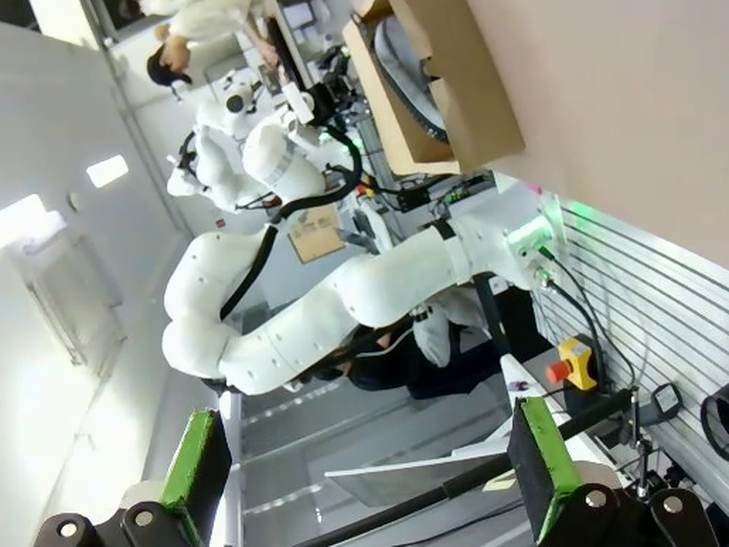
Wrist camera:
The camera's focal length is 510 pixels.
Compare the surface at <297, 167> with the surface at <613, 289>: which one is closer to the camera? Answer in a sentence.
Of the two, the surface at <297, 167> and the surface at <613, 289>, the one nearest the camera is the surface at <613, 289>.
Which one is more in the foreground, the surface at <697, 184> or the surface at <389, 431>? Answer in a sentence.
Between the surface at <697, 184> and the surface at <389, 431>, the one that comes first in depth is the surface at <697, 184>.
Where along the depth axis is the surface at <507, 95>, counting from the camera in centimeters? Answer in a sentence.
The surface at <507, 95> lies at roughly 54.6 cm from the camera.
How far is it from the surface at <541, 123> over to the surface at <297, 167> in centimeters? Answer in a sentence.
The surface at <541, 123> and the surface at <297, 167> sit about 61.8 cm from each other.
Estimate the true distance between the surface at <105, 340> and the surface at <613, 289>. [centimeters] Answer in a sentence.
distance from the surface at <105, 340> to the surface at <613, 289> is roughly 294.3 cm
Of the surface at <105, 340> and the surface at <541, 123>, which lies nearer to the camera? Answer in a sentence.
Of the surface at <105, 340> and the surface at <541, 123>, nearest the camera position is the surface at <541, 123>.
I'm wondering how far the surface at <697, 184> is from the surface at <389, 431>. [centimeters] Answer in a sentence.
The estimated distance from the surface at <697, 184> to the surface at <389, 431> is 389.7 cm.
